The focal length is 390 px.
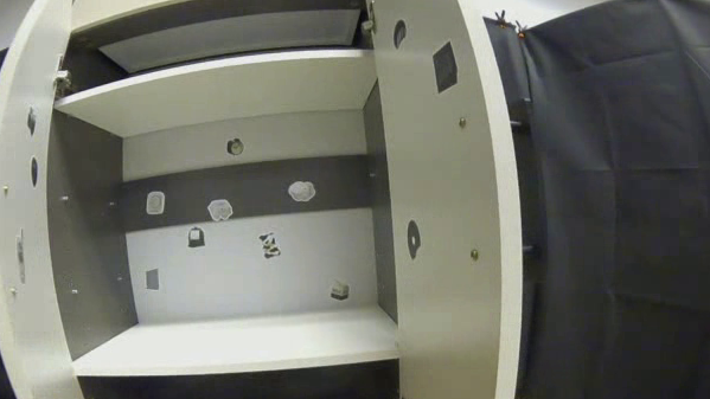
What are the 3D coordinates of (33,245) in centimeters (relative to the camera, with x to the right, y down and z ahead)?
(-40.8, 3.2, 35.6)

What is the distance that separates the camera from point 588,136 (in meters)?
0.931

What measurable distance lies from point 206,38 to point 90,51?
9.30 inches

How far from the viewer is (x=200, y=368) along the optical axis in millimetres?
412

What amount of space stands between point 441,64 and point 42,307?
533 millimetres

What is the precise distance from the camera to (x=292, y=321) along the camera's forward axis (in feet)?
1.982

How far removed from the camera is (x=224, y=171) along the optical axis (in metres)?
0.694

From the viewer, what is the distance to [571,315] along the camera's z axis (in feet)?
2.939

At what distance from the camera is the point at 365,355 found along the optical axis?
442mm

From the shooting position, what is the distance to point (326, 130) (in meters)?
0.729

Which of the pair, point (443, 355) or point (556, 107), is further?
point (556, 107)

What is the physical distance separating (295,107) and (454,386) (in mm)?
604

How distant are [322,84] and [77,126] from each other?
424 millimetres

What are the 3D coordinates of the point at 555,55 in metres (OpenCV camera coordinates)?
(0.644, -0.592, 1.056)

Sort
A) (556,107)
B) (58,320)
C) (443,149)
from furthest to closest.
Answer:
(556,107) → (58,320) → (443,149)

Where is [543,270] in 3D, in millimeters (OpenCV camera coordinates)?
(558, 208, 1005)

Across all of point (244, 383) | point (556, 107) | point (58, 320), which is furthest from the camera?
point (556, 107)

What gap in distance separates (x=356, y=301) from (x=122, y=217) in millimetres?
499

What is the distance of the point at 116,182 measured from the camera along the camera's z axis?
643 millimetres

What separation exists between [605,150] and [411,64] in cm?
81.3

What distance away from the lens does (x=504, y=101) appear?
21.8 cm

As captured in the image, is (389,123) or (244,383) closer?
(389,123)
